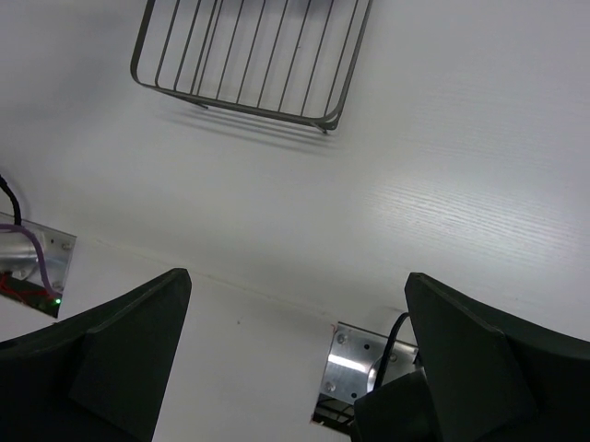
The rack seen at (249, 64) sits 487 millimetres from the camera.
The surface at (221, 335) sits 477 millimetres from the camera.
The surface at (47, 40) sits 579 millimetres from the camera.
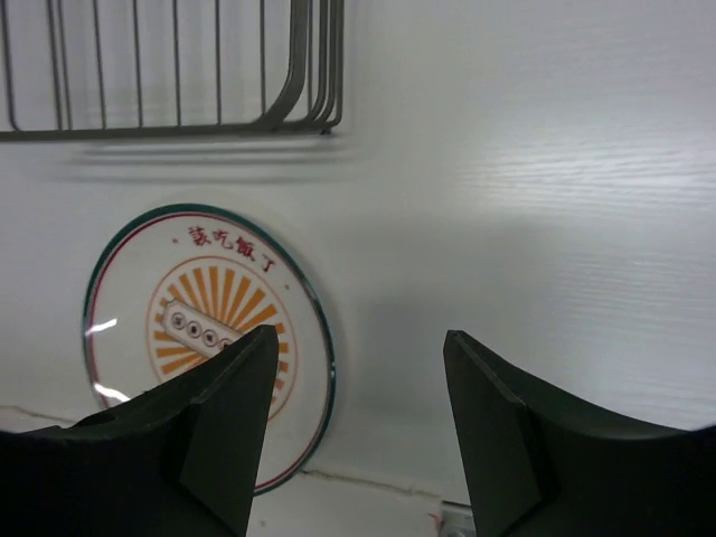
The sunburst plate seen at (201, 324) sits 305 millimetres from the camera.
The surface at (519, 239) sits 237 millimetres from the camera.
The surface at (157, 493) sits 63 millimetres from the camera.
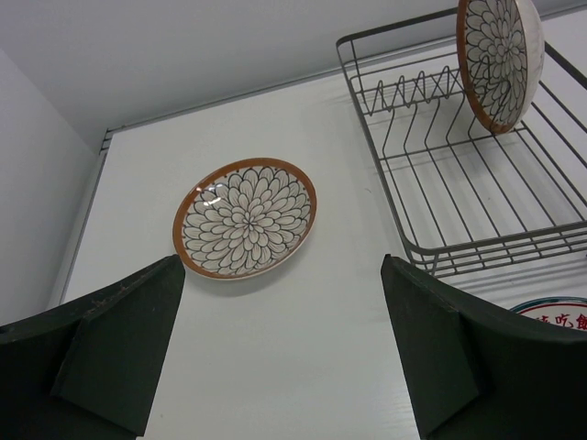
The flat petal plate seen at (245, 217) sits 520 millimetres from the camera.
The surface at (204, 30) sits 677 millimetres from the camera.
The standing plate seen at (495, 60) sits 481 millimetres from the camera.
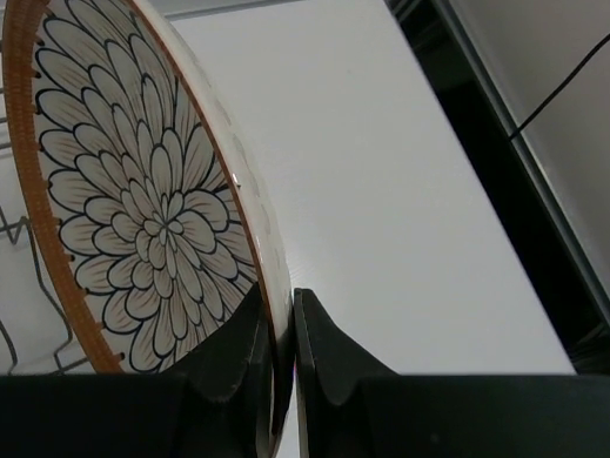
The lattice plate seen at (140, 214) sits 206 millimetres from the camera.
The surface at (491, 99) sits 734 millimetres from the camera.
The surface at (114, 203) sits 218 millimetres from the camera.
